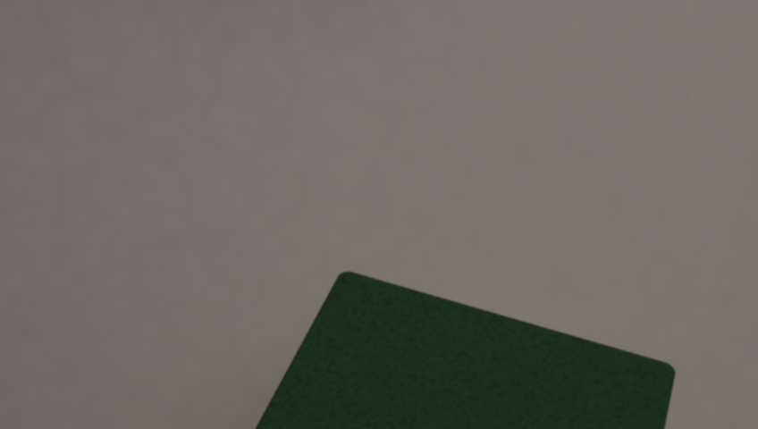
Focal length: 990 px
From where the picture was taken, point (365, 333) is about 26 centimetres away.
The range from the camera to point (6, 338) is 31 centimetres.
By my estimate, point (622, 423) is 24 centimetres from the camera.
The distance from the camera to point (78, 323) is 31 centimetres.
